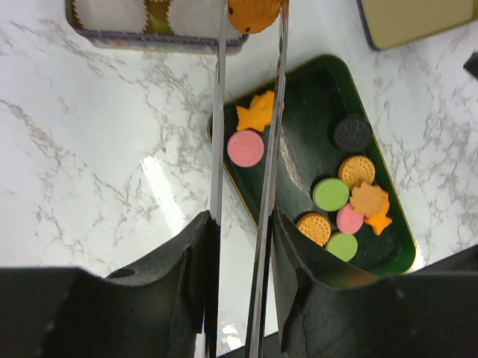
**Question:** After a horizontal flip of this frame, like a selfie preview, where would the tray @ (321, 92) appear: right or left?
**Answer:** Left

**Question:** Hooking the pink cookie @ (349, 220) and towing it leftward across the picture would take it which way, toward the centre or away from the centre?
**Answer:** Toward the centre

